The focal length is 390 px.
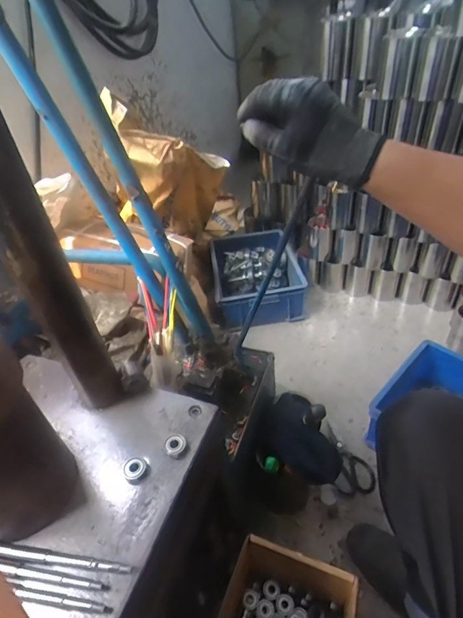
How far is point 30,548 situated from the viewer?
444 mm

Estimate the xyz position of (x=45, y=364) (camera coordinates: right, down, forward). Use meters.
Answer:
(-0.324, 0.096, 0.672)

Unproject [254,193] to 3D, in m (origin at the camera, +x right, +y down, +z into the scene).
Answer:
(0.092, -0.461, 1.548)

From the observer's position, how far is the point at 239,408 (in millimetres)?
795

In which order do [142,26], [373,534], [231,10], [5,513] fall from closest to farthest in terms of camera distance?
[5,513] < [373,534] < [142,26] < [231,10]

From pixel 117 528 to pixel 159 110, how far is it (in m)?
1.589

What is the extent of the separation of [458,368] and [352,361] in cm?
29.8

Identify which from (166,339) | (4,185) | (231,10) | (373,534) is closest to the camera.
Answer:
(4,185)

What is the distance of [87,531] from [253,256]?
1089 millimetres

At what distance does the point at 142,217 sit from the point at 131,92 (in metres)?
1.124

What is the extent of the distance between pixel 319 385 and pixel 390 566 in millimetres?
474

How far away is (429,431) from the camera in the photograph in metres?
0.468

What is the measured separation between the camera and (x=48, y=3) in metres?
0.401

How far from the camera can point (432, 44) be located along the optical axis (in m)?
0.913

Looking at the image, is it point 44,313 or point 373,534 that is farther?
point 373,534

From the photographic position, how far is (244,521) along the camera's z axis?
33.25 inches

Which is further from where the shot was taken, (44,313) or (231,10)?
(231,10)

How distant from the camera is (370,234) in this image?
4.034 feet

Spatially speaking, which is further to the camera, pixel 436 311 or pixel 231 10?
pixel 231 10

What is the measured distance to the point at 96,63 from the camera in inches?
49.95

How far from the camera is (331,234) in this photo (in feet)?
4.305

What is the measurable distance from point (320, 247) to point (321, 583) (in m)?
1.022

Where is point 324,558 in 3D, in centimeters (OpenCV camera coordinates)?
(19.3, 51.6, 80.0)
